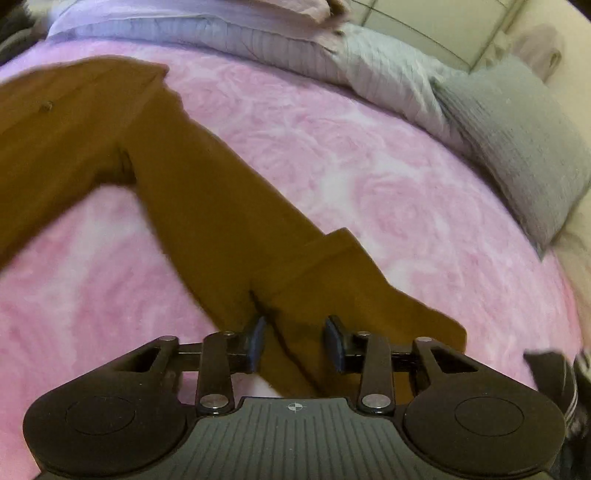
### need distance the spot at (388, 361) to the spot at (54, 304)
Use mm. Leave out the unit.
203

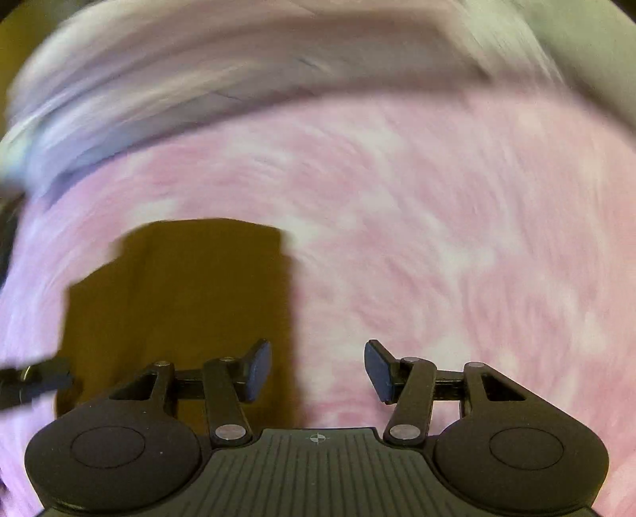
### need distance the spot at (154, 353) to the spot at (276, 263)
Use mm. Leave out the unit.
145

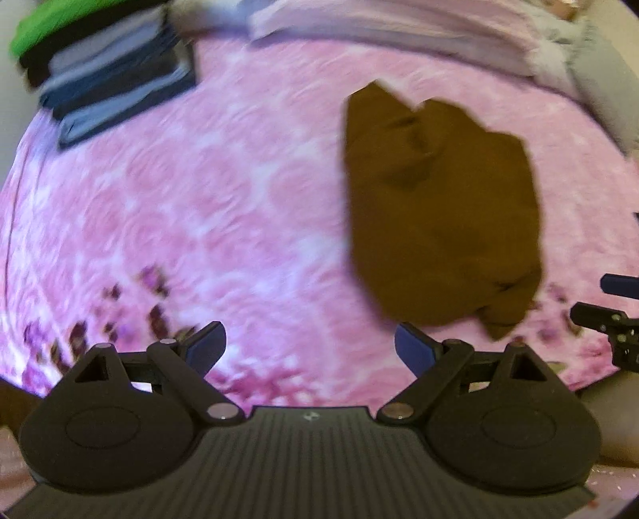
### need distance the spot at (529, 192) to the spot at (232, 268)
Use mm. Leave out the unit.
529

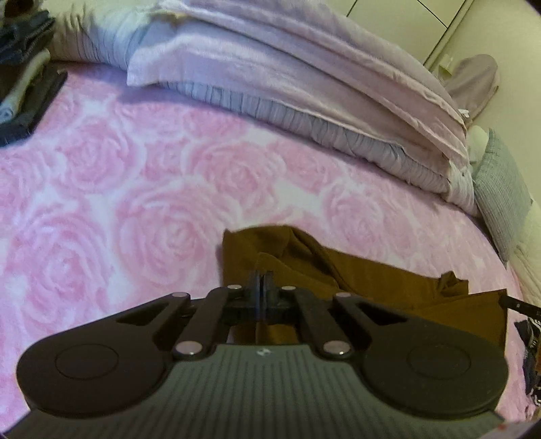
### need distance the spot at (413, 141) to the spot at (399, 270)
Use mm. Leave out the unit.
328

